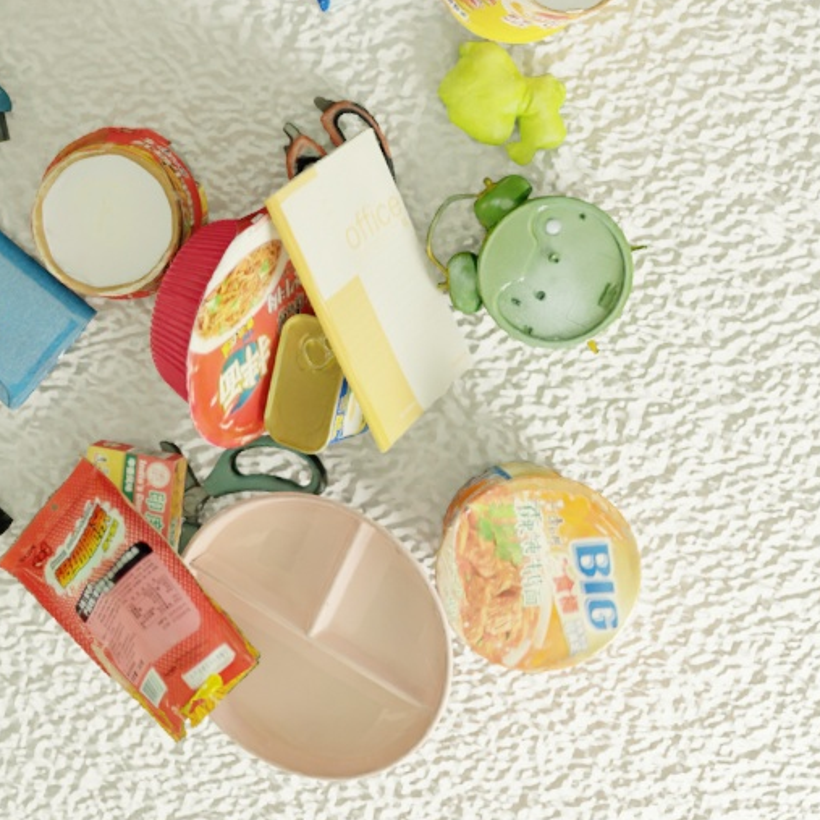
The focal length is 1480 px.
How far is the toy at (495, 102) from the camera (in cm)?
113.4
